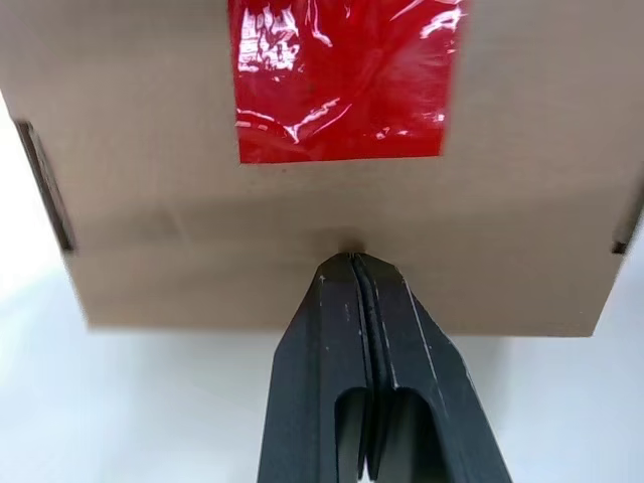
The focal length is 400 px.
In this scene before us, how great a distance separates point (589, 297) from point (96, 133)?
0.121 meters

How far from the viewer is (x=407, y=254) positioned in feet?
0.305

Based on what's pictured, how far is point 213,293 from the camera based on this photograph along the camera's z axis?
10.1 cm

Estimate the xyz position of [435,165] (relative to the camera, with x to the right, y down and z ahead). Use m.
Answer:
(0.024, -0.016, 0.083)

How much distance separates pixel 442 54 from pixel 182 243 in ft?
0.226

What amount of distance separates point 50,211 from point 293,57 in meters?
0.070

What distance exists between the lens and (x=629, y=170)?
0.081 meters

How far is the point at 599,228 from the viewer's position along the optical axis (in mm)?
88

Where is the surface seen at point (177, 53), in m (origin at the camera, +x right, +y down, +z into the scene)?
(-0.028, -0.037, 0.077)

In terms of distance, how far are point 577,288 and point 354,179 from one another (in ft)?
0.198

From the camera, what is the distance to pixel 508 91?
0.076m

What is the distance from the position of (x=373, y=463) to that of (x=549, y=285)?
0.060m

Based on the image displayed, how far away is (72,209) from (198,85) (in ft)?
0.146

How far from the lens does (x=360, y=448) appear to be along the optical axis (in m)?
0.064

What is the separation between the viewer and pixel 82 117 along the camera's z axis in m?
0.084

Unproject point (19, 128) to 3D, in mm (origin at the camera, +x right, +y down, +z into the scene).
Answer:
(-67, -25, 88)

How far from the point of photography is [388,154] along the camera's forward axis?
82mm

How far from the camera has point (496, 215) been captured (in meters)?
0.088
